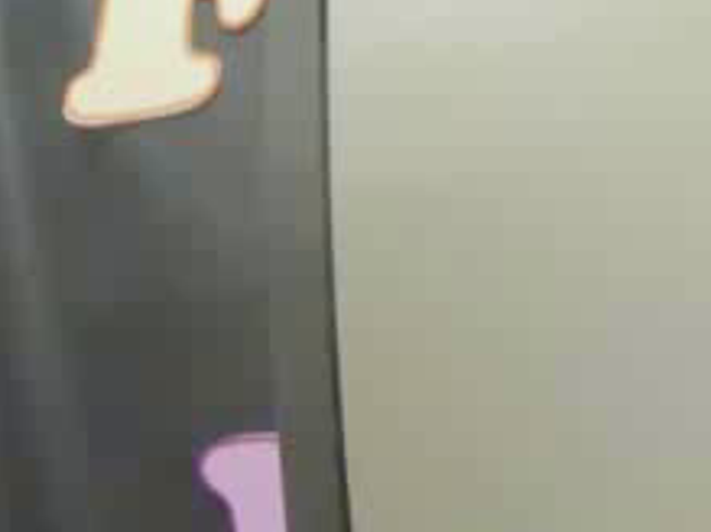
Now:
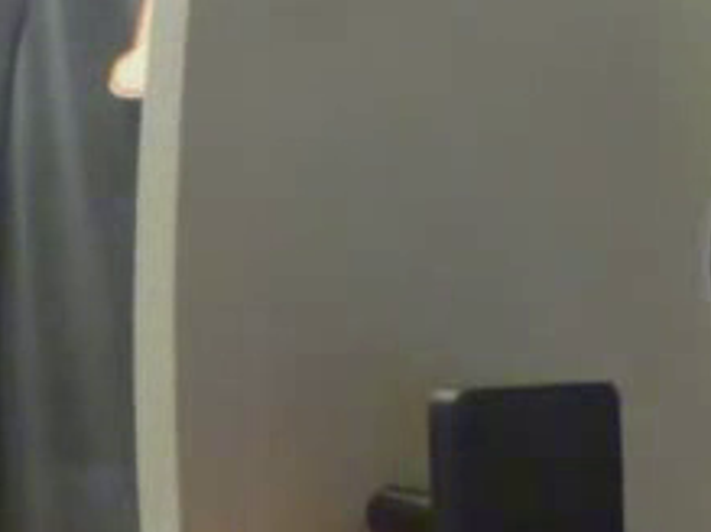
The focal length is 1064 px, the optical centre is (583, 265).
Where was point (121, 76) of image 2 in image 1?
[80, 101]
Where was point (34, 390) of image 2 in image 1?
[3, 446]
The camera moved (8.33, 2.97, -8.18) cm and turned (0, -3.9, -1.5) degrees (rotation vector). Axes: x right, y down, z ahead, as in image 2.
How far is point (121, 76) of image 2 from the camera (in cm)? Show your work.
In image 1: (80, 101)
Lens distortion: too large to triangulate
Depth by eye ≈ 100.9 cm
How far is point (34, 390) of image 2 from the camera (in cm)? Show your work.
In image 1: (3, 446)
Lens distortion: too large to triangulate
Depth by eye ≈ 97.6 cm
